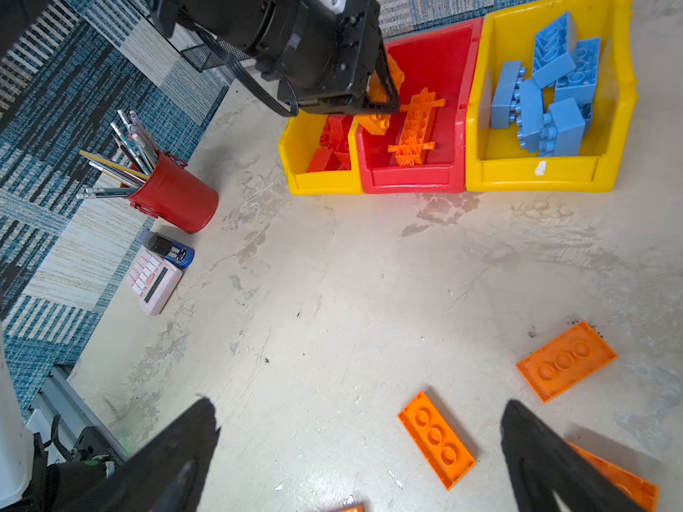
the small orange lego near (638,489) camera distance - 7.6 inches
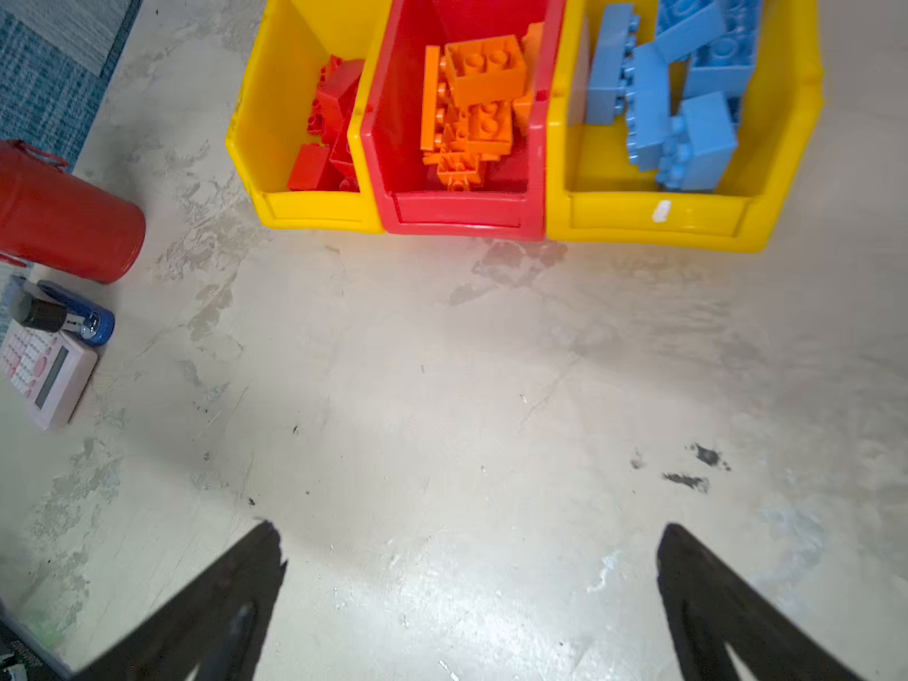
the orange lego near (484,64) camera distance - 10.1 inches
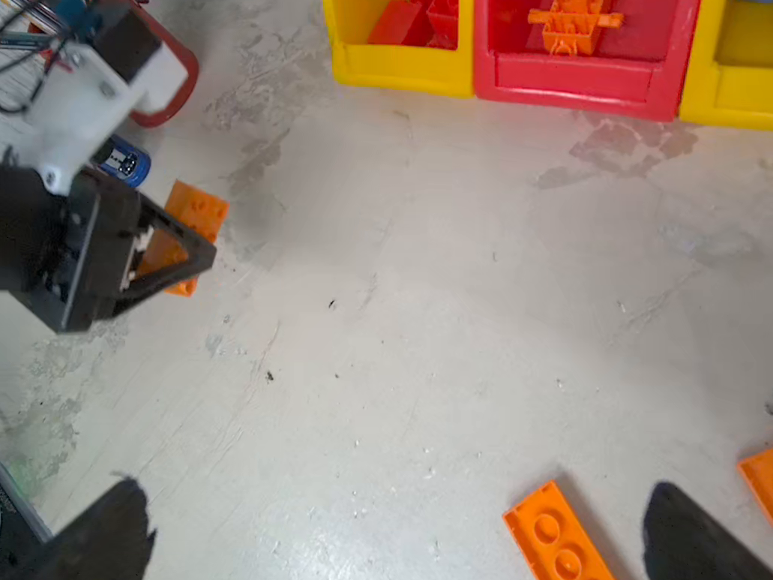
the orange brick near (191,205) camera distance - 12.9 inches
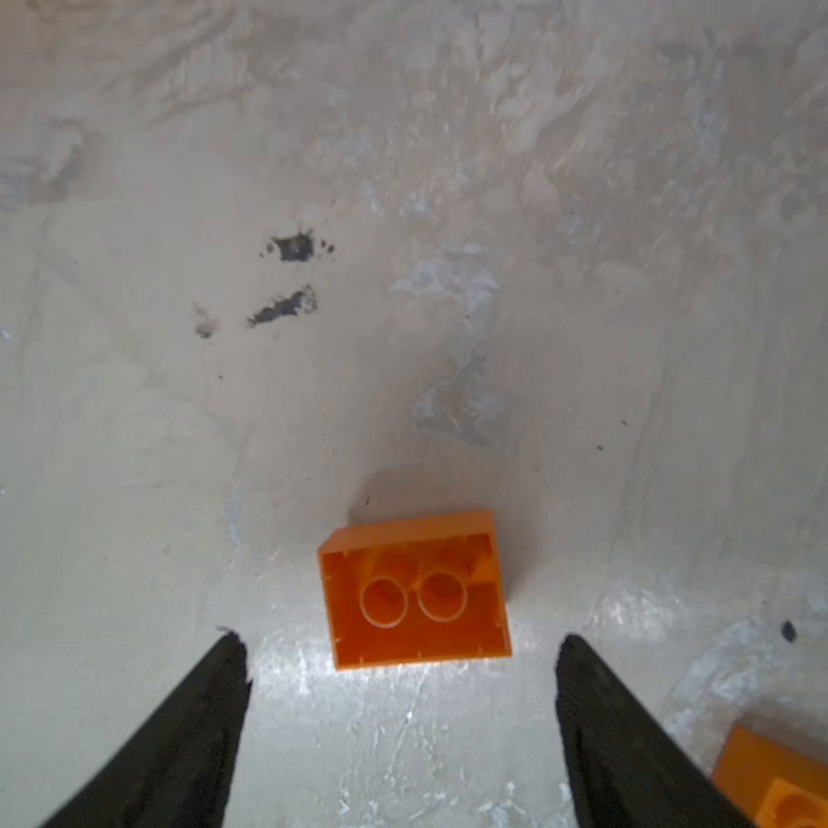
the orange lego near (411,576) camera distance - 5.1 inches
